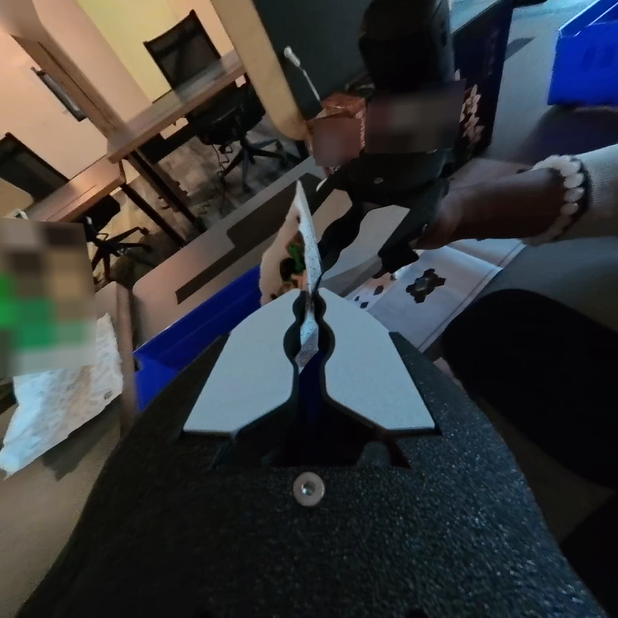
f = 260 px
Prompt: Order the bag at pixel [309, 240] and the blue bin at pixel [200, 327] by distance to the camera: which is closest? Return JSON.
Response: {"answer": "bag"}

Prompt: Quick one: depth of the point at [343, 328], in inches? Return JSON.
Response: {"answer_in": 3.8}

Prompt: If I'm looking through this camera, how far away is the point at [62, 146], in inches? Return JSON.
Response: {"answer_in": 190.0}

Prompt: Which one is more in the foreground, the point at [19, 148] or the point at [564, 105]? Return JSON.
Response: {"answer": "point at [564, 105]"}

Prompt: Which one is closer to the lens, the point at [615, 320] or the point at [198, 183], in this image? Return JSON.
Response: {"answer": "point at [615, 320]"}

